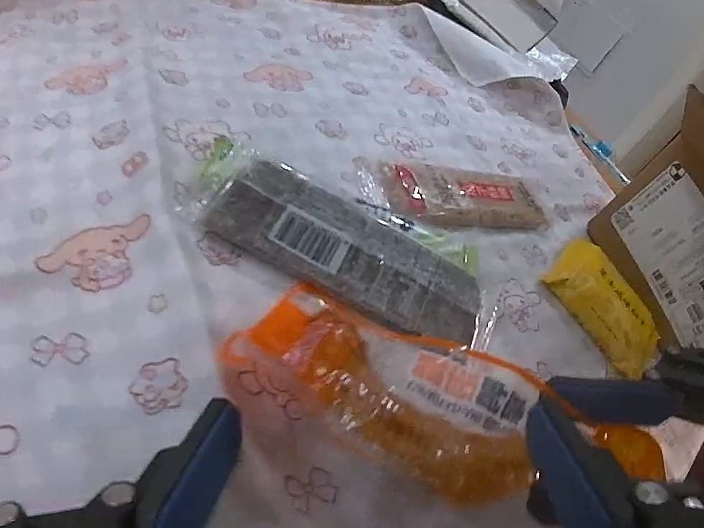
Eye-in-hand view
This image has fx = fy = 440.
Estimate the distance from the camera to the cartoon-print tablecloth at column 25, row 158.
14.7 centimetres
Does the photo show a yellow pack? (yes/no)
yes
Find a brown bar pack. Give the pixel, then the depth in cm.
column 465, row 204, 25.2 centimetres
